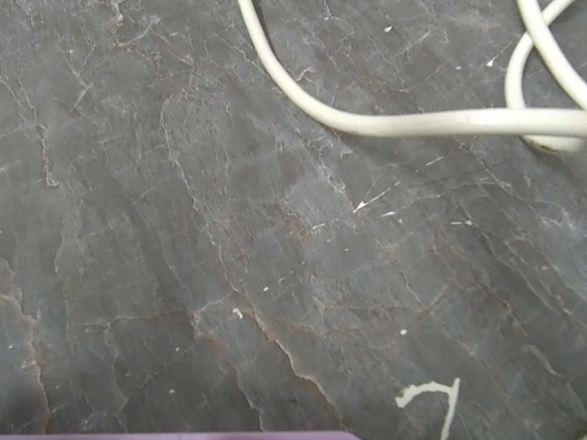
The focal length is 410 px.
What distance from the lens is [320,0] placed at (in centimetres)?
23.2

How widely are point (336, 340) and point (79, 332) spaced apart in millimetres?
98

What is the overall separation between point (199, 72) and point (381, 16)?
9.8 cm

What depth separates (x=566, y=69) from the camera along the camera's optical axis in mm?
205

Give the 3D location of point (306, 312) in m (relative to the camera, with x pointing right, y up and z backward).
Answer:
(0.004, -0.034, -0.157)

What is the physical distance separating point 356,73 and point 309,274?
0.333 ft

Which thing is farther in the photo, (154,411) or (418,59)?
(418,59)

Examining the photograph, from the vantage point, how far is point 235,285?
160 mm

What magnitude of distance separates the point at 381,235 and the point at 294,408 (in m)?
0.074

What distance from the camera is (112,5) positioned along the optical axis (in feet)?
0.743

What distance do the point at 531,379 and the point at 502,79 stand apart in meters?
0.133

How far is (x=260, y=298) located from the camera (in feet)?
0.520

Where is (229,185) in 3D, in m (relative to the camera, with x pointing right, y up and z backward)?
(-0.029, 0.013, -0.181)

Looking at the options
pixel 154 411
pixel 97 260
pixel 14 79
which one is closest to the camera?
pixel 154 411

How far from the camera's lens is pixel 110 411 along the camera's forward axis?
0.137 metres

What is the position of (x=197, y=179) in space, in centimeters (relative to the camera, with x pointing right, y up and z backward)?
(-4.3, 1.6, -18.1)

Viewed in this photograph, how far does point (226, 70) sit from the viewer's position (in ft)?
0.686

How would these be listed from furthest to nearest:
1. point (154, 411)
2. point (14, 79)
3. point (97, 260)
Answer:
1. point (14, 79)
2. point (97, 260)
3. point (154, 411)

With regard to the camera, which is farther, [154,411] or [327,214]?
[327,214]

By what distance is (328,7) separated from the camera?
0.230 meters

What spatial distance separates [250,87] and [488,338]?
14.7 cm

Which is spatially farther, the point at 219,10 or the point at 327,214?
the point at 219,10

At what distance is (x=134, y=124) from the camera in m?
0.193
